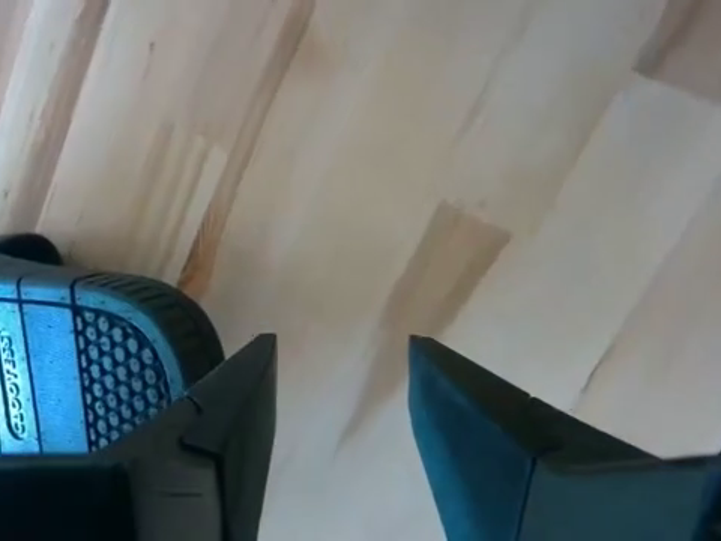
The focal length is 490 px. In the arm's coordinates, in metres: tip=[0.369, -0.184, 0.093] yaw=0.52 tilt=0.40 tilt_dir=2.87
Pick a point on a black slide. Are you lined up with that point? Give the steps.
Black slide: pixel (17, 353)
Where the gripper would land: (398, 303)
Offset right in the picture ~ -0.125 m
Offset up in the picture ~ -0.014 m
Picture right, in the arm's axes = (cos(yaw), sin(yaw)) = (cos(0.52), sin(0.52)) = (0.868, 0.497)
Picture up, in the arm's axes = (-sin(yaw), cos(yaw)) = (-0.497, 0.868)
Move = offset right * picture right + offset up * picture up = -0.125 * (0.868, 0.497) + (-0.014) * (-0.497, 0.868) = (-0.102, -0.074) m
Goal = tip + move = (0.369, -0.184) + (-0.102, -0.074) = (0.267, -0.258) m
Length of the move = sqrt((-0.102)**2 + (-0.074)**2) = 0.126 m
Lined up (within 0.02 m)? 0.126 >= 0.02, so no
